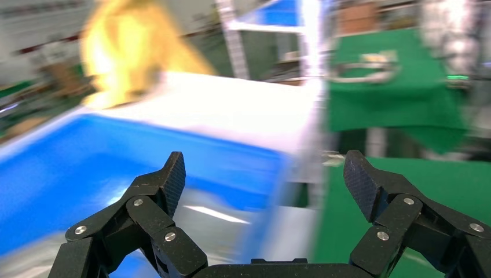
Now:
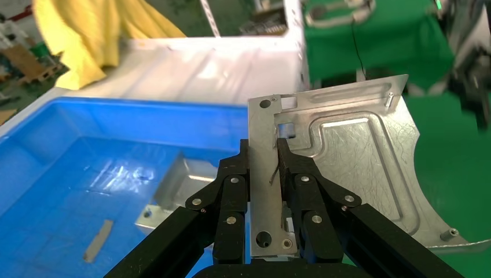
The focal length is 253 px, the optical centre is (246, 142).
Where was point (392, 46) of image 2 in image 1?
[409, 109]
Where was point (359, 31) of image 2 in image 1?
[377, 91]
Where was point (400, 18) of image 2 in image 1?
[418, 85]
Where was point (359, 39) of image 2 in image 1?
[377, 98]
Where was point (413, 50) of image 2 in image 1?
[429, 115]
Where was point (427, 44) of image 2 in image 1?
[443, 112]
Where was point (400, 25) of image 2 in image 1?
[418, 91]
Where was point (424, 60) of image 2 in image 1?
[440, 127]
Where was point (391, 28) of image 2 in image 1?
[409, 92]
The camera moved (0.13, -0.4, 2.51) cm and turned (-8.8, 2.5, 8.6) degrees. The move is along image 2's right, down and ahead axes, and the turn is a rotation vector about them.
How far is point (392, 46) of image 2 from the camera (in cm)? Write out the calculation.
Same point in image 1: (409, 109)
Lens distortion: small
Without the rotation = (409, 109) rotated by (8.8, -2.5, -8.6) degrees = (390, 46)
Parallax in x = 390 − 392 = -2 px, too small to triangulate
Depth by eye ≈ 172.7 cm
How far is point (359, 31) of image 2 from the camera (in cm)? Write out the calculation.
Same point in image 1: (377, 91)
Lens distortion: small
Without the rotation = (377, 91) rotated by (8.8, -2.5, -8.6) degrees = (357, 31)
Parallax in x = 357 − 359 = -2 px, too small to triangulate
Depth by eye ≈ 171.4 cm
